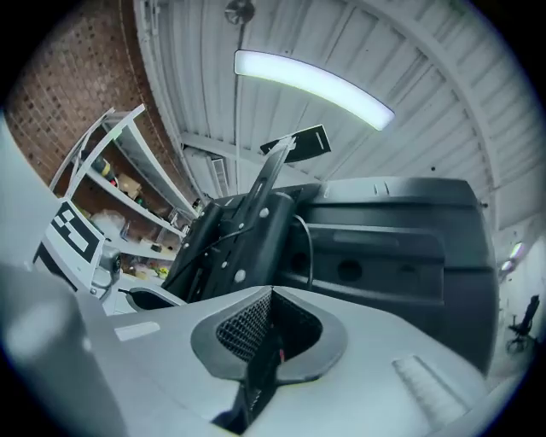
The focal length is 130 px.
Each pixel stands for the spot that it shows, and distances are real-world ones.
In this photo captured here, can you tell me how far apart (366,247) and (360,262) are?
0.068ft

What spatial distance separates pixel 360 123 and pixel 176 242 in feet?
12.719

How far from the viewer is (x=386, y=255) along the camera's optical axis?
0.120 m

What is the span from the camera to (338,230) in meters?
0.167

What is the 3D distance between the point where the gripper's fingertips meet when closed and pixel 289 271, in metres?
0.076

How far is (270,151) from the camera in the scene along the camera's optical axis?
392mm

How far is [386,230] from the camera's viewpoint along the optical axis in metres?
0.132

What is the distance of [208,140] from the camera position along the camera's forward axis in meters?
1.709

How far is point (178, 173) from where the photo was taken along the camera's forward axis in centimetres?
200.6

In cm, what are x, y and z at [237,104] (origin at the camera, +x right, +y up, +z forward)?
(-39.9, 134.8, 115.4)

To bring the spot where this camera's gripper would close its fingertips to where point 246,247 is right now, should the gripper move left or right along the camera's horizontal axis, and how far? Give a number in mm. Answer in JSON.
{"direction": "left", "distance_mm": 27}

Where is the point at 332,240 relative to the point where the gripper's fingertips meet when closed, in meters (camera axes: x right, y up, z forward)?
(0.088, 0.029, 0.058)

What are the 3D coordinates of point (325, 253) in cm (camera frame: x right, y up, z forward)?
(7.0, -4.2, 16.2)

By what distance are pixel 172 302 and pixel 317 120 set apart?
167.2 cm

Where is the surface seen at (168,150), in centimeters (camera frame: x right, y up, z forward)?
(-161.5, 111.4, 153.9)

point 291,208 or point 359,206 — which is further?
point 359,206

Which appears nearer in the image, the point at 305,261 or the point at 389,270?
the point at 389,270

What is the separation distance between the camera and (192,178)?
2.287m

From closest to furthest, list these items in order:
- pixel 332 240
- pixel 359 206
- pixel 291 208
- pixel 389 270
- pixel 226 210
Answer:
pixel 389 270 < pixel 332 240 < pixel 291 208 < pixel 359 206 < pixel 226 210

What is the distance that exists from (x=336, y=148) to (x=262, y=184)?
5.077 ft

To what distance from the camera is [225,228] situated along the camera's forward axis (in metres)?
0.313

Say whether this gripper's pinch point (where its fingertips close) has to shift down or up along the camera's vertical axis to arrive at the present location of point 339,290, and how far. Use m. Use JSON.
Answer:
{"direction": "down", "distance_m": 0.026}

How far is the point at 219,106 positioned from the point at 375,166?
2140mm

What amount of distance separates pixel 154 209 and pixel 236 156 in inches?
64.62

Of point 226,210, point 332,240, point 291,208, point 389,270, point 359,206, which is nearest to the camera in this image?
point 389,270

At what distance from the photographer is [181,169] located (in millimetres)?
2020

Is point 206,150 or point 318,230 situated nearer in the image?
point 318,230
